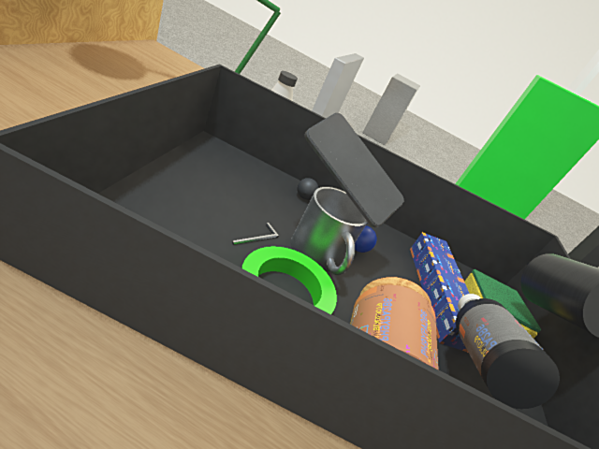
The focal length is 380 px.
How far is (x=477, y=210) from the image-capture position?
1.997 ft

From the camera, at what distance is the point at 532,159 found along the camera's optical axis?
65.37 inches

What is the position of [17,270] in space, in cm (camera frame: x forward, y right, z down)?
(33.9, -25.1, 4.1)

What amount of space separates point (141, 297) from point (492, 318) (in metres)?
0.329

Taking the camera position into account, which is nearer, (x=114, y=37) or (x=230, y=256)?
(x=230, y=256)

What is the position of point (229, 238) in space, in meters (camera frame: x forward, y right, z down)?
(0.477, -0.087, 0.018)

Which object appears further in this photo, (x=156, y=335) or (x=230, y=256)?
(x=230, y=256)

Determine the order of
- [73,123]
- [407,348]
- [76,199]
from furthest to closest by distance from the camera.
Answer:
[73,123]
[407,348]
[76,199]

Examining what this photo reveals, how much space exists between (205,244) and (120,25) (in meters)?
0.651

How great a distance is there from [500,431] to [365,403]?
0.323ft

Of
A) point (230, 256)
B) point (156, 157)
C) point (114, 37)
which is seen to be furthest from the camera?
point (114, 37)

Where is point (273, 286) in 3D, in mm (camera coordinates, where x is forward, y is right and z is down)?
(275, -19, 45)

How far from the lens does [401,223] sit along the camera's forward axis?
655mm

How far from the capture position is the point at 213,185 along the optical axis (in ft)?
1.813

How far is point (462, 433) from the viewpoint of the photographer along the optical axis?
292 millimetres

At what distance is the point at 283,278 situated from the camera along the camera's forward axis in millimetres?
460

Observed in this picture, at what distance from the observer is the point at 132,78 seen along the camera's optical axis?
2.388 ft

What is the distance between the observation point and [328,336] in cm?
28.0

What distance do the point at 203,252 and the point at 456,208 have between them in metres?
0.472

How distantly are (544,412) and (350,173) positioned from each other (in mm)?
368

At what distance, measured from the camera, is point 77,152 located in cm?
37.8

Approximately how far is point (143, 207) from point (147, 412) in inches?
9.72
